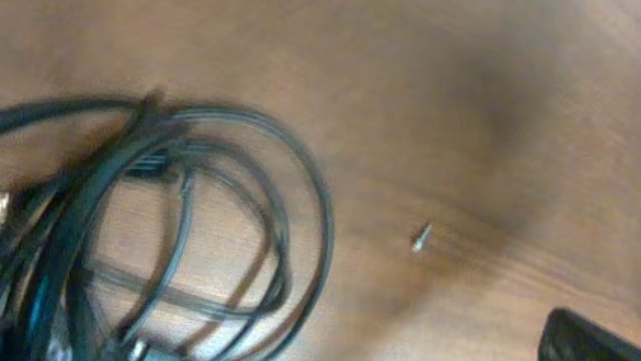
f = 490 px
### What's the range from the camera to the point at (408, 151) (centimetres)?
About 37.3 centimetres

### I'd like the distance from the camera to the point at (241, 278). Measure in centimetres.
About 31.0 centimetres

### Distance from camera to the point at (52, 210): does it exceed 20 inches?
No

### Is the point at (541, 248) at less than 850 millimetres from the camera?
Yes

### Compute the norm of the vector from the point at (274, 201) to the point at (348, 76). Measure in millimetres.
About 100 millimetres

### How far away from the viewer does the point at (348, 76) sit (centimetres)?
About 33.6 centimetres

